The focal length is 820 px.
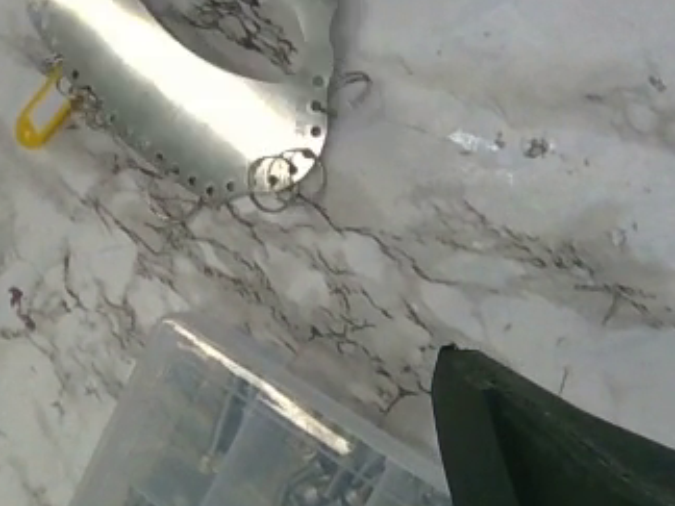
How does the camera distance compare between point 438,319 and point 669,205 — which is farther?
point 438,319

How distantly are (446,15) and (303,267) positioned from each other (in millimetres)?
111

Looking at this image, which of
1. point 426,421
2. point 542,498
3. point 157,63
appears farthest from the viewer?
point 157,63

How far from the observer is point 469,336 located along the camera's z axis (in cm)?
30.1

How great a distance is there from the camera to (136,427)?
1.067ft

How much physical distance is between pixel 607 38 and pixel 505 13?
0.121 feet

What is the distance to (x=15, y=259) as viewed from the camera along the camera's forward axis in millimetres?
382

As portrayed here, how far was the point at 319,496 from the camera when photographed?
30.4cm

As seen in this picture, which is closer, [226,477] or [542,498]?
[542,498]

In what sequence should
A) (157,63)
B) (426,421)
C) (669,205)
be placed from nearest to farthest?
(669,205) → (426,421) → (157,63)

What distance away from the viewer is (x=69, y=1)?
352 mm

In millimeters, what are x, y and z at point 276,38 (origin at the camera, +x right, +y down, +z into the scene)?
(-26, -90, 342)

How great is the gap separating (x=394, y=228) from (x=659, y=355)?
0.100 m

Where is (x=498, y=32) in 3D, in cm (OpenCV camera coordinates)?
(5.8, -8.1, 30.9)

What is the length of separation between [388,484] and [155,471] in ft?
0.314

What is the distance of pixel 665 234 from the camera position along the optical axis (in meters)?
0.282

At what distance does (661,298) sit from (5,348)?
0.285 meters

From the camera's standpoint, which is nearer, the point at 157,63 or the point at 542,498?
the point at 542,498

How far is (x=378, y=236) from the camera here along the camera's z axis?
1.041 ft

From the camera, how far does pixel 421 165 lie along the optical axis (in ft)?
1.030

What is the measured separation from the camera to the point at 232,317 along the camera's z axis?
1.103 ft

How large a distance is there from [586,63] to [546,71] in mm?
13

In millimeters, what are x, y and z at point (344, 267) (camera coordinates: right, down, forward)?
(2, 6, 321)
